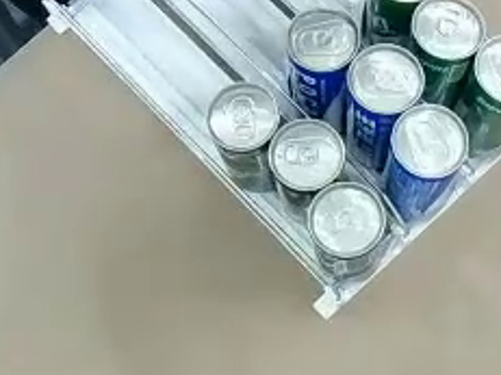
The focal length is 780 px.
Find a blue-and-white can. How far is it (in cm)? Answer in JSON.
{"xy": [430, 133], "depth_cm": 50.3}
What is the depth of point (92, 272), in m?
0.648
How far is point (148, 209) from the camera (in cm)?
65.2
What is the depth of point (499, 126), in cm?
55.7
